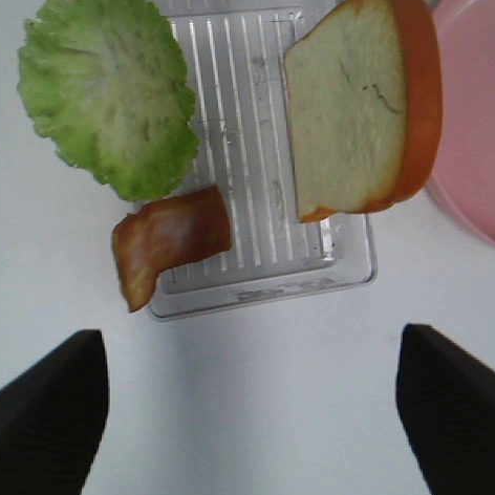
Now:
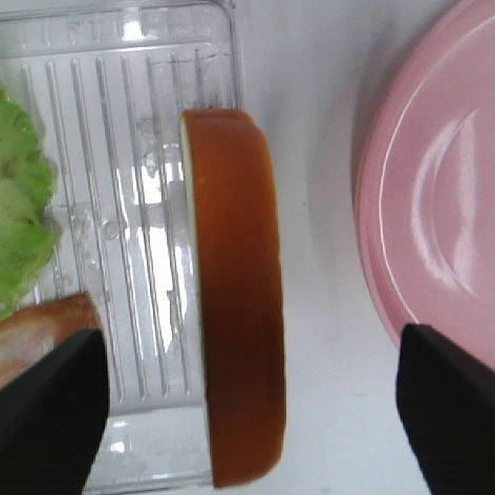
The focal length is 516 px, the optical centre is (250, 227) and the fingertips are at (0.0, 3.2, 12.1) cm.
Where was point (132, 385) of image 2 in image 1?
[249, 256]
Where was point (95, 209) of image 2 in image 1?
[222, 124]
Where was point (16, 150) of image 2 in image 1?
[176, 75]
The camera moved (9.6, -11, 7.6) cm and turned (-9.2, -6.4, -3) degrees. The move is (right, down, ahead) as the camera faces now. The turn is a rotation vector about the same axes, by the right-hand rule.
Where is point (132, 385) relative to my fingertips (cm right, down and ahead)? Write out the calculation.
Same point in image 1: (249, 256)
Lens distortion: small
Corrected for the turn = (249, 256) rotated by (9.2, 6.4, 3) degrees = (308, 174)
Shift in y = 174 − 385 = -211 px
Pixels from centre = 174 − 227 = -53 px
Depth = (focal length × move down − pixels from centre × move ahead) / shift = (516 × (-11) − (-53) × 7.6) / (-211) = (-5676 − (-402.8)) / (-211) = -5273.2 / (-211) = 25.0 cm
Right of the camera = (x − centre x) × depth / focal length = (132 − 250) × 25.0 / 516 = -5.7 cm
Down from the camera = (y − centre y) × depth / focal length = (385 − 227) × 25.0 / 516 = 7.7 cm
Offset = (right, down, depth) − fingertips = (-5.7, 7.7, 25.0) − (0.0, 3.2, 12.1) = (-5.7, 4.5, 12.9) cm
Between the fingers? no
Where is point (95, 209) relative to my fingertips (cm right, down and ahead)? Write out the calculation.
Same point in image 1: (222, 124)
Lens distortion: small
Corrected for the turn = (222, 124) rotated by (9.2, 6.4, 3) degrees = (288, 34)
Shift in x = 288 − 95 = 193 px
Pixels from centre = 288 − 250 = 38 px
Depth = (focal length × move right − pixels from centre × move ahead) / shift = (516 × 9.6 − 38 × 7.6) / 193 = (4953.6 − 288.8) / 193 = 4664.8 / 193 = 24.2 cm
Right of the camera = (x − centre x) × depth / focal length = (95 − 250) × 24.2 / 516 = -7.3 cm
Down from the camera = (y − centre y) × depth / focal length = (209 − 227) × 24.2 / 516 = -0.8 cm
Offset = (right, down, depth) − fingertips = (-7.3, -0.8, 24.2) − (0.0, 3.2, 12.1) = (-7.3, -4.0, 12.1) cm
Between the fingers? no
